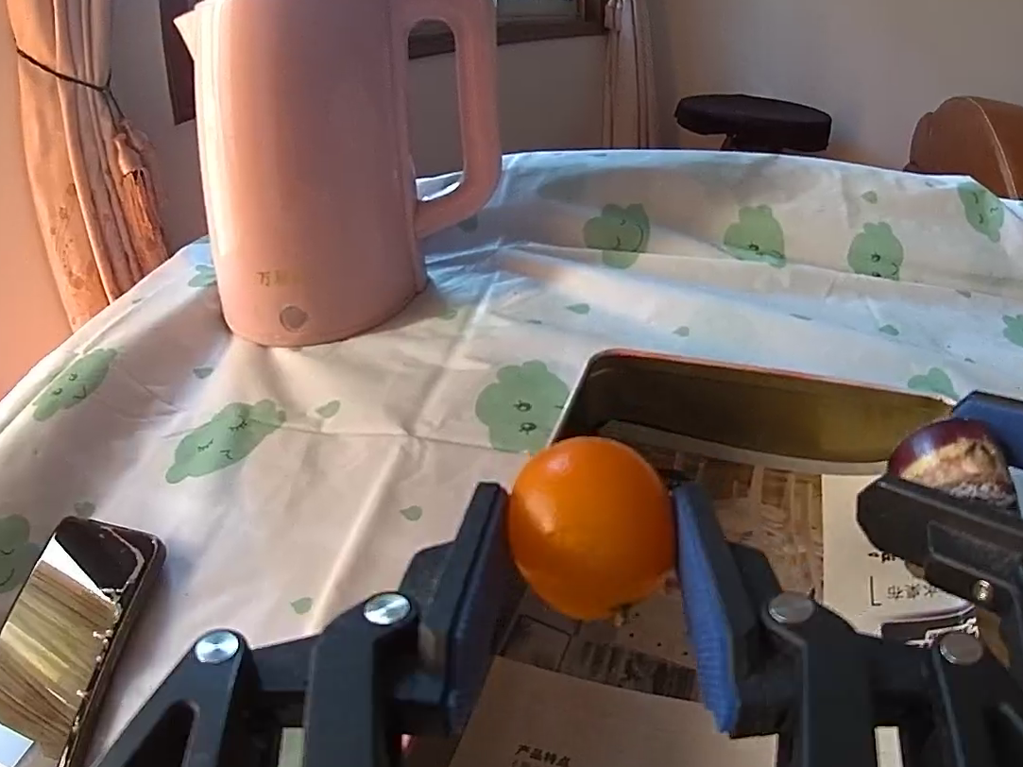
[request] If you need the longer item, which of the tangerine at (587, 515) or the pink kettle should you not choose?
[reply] the tangerine
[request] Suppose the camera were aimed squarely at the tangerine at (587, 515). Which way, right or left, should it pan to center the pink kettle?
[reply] left
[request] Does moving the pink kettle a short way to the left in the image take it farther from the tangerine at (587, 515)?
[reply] yes
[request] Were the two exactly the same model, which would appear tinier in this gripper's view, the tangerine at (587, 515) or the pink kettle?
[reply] the pink kettle
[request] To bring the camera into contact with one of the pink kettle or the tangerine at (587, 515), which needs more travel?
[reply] the pink kettle
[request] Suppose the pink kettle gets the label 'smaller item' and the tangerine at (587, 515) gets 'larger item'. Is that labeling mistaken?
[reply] yes
